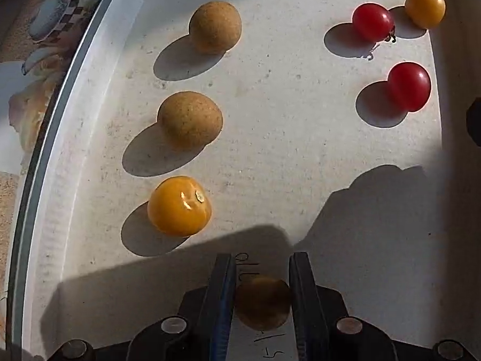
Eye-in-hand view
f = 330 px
How wide should I open the fingers to get around the yellow tomato near (x=178, y=209)?
A) 0.3 inches
B) 0.5 inches
C) 0.9 inches

C

How far does the red tomato near (x=409, y=81) lie from the point of view of this shot?
A) 5.5 inches
B) 49.4 inches
C) 23.8 inches
D) 11.4 inches

A

